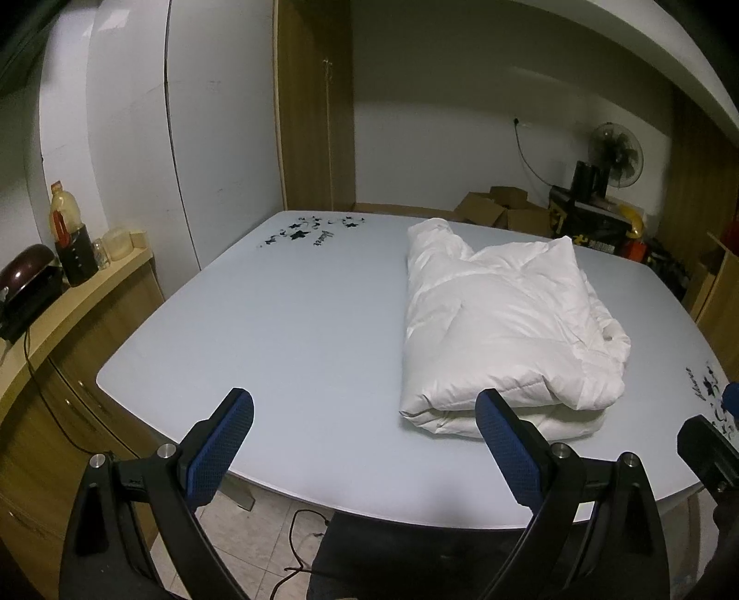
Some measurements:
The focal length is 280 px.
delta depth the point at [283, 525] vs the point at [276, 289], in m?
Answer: 0.14
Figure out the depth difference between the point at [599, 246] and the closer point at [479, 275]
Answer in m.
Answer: 0.98
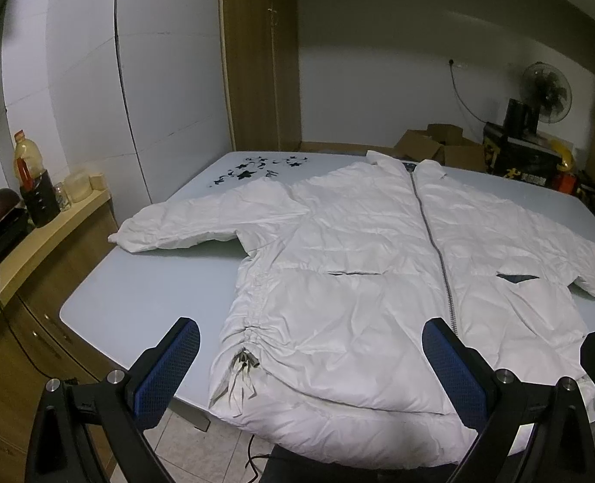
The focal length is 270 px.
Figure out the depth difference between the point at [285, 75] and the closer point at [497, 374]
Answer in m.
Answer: 1.38
